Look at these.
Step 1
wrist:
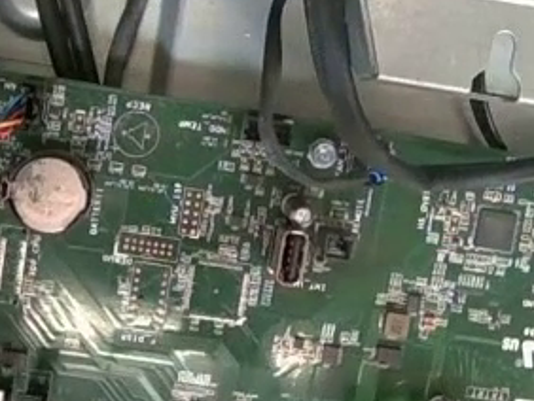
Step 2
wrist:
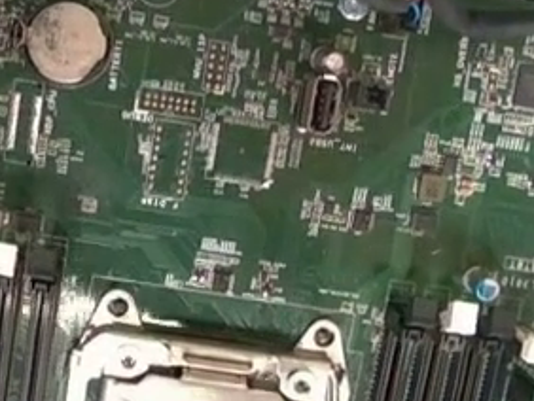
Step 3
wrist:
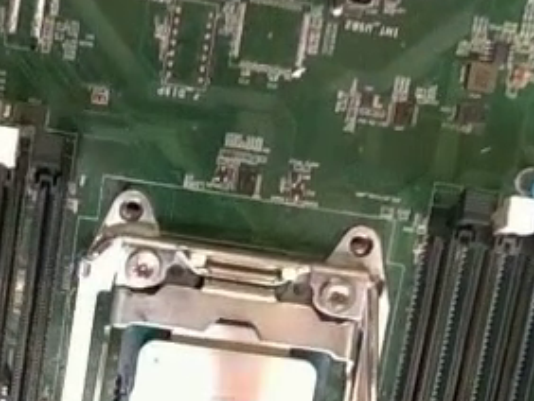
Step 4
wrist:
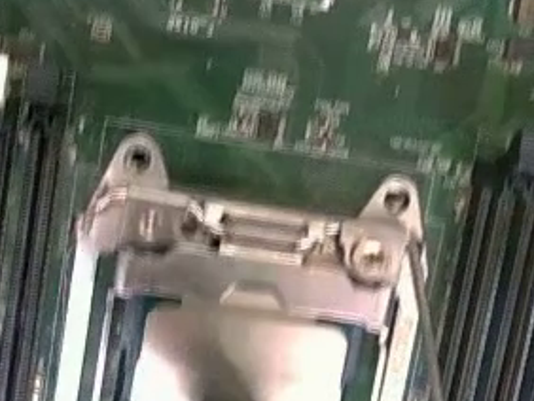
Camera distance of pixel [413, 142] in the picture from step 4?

16.5 cm

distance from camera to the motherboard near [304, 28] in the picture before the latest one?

17.8 cm

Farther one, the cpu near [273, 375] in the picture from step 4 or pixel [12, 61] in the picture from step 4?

the cpu near [273, 375] in the picture from step 4

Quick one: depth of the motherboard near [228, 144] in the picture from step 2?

19.8 cm

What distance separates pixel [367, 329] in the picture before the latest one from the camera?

18.9 cm

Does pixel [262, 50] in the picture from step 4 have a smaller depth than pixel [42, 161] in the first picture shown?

yes

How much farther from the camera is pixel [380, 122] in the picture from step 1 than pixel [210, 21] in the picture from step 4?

6.5 cm

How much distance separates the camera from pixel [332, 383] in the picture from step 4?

16.2 cm

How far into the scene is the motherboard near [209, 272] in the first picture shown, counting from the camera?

20.9 cm

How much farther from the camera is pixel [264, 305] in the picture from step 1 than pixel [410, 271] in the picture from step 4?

4.5 cm

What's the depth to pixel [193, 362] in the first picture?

21.3 cm

